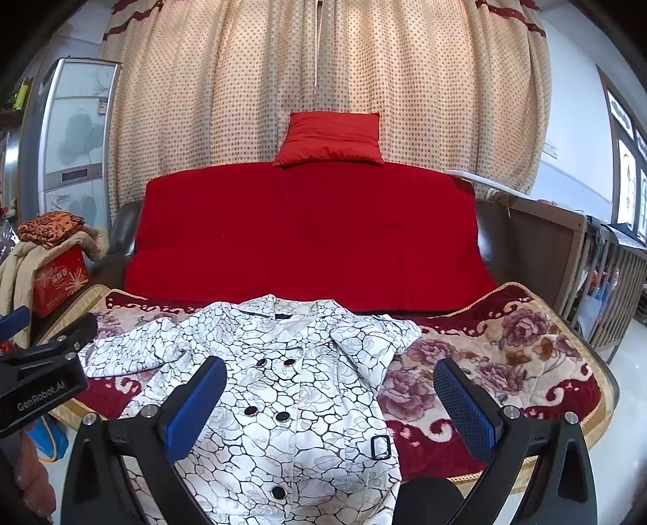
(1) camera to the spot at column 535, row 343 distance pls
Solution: The depth is 500 millimeters.
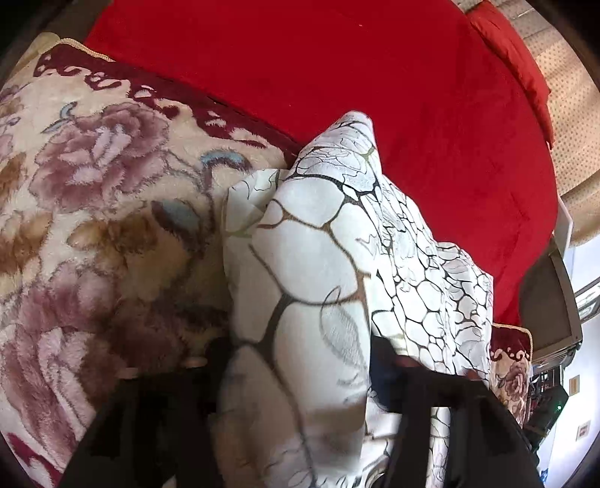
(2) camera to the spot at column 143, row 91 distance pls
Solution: The depth is 164 millimeters.
